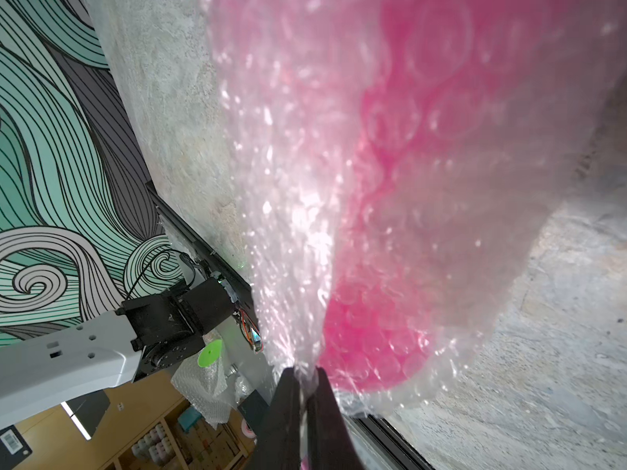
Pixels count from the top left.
the depth at point <477, 445>? Give it in centimeters.
Answer:
17.5 cm or so.
Taking depth into account, what's the distance between point <477, 445> and point <138, 157>? Give it in centimeters.
Answer:
That's roughly 59.4 cm.
Report the depth value at point <32, 20>. Give it in centimeters.
Answer:
Maybe 33.1 cm.
What distance is point <607, 25> from the camera at? Give it in centimeters.
Answer:
6.8 cm.
what depth is point <545, 410> at
Give it in centimeters.
Answer:
Somewhere near 13.1 cm.
